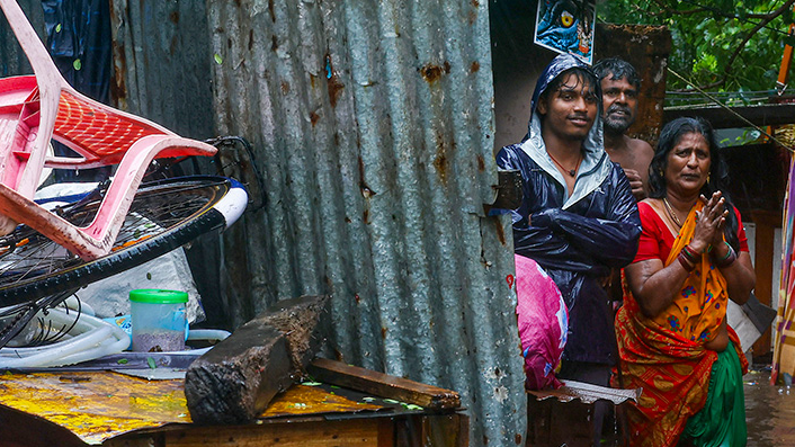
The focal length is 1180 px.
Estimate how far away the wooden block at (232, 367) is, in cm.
289.8
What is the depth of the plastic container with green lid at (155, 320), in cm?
405.5
